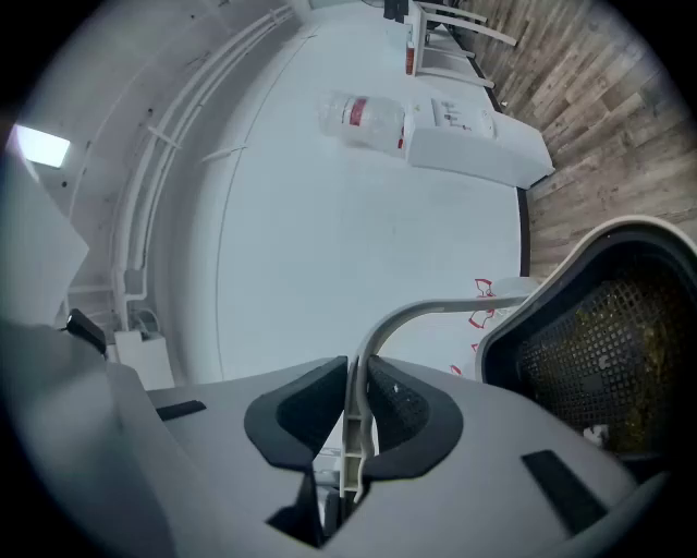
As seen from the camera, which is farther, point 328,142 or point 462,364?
point 328,142

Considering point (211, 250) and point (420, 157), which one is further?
point (211, 250)

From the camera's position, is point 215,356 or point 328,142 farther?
point 215,356

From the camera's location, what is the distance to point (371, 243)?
853mm

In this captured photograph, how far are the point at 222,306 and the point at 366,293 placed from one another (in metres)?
1.04

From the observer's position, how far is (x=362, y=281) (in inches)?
33.87

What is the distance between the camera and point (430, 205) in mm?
804

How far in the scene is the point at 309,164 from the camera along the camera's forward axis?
2.968 ft

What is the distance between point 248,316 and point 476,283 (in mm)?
1389

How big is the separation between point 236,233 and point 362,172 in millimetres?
916

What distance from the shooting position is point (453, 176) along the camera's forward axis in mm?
777

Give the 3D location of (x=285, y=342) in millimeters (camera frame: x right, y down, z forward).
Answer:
(-410, 398, 932)

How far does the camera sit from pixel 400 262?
831 millimetres

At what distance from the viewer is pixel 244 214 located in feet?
3.19

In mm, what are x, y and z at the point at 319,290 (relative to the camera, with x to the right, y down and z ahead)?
(-182, 69, 894)

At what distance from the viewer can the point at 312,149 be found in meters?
0.90

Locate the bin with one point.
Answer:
(600, 350)

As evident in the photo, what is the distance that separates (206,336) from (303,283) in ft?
3.40
